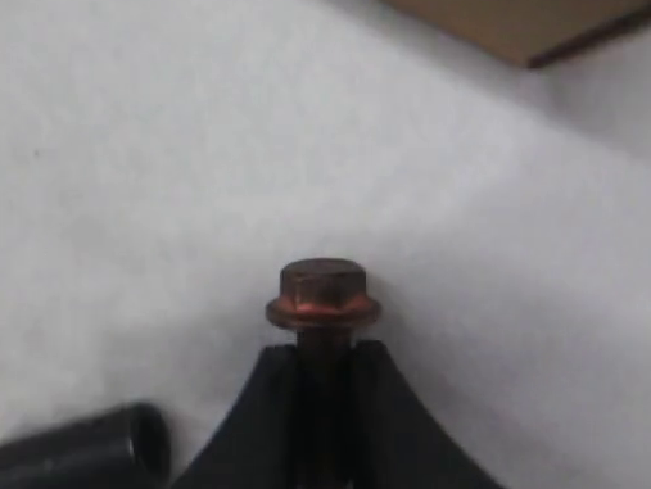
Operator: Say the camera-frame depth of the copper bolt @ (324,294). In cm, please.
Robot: I'd estimate 10.5 cm.
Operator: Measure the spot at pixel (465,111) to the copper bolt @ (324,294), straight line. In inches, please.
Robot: Straight line: 1.8 in.
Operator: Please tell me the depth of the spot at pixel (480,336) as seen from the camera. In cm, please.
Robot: I'd estimate 12.6 cm.
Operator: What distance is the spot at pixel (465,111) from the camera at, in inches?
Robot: Roughly 4.7 in.
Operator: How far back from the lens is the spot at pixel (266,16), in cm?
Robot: It's about 11.6 cm away.
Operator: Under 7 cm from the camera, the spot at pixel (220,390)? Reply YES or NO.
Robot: NO
